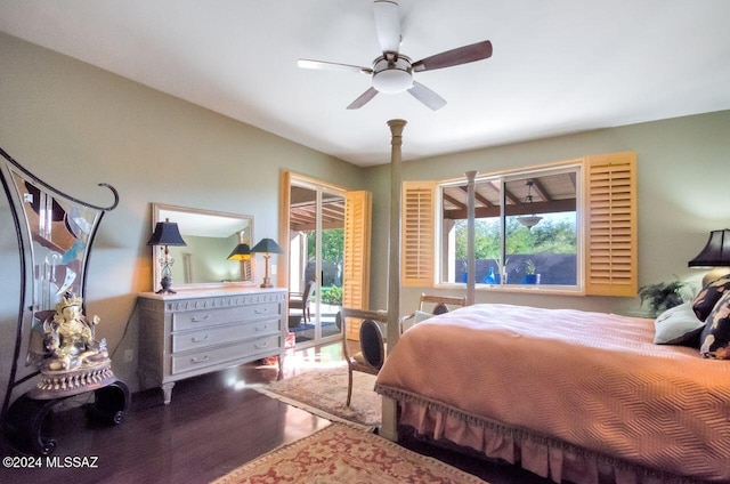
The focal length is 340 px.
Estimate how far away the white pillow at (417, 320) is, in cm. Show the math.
Endpoints: (400, 331), (432, 313)
True span ≈ 35.5 cm
Span in pixels = √((432 - 400)² + (331 - 313)²) = 37 px
Distance = focal length · true span / span in pixels = 340 · 35.5 / 37 = 326.2 cm
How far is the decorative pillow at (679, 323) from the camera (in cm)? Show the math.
Endpoints: (654, 323), (704, 323)
True span ≈ 28.4 cm
Span in pixels = 704 - 654 = 50 px
Distance = focal length · true span / span in pixels = 340 · 28.4 / 50 = 193.1 cm
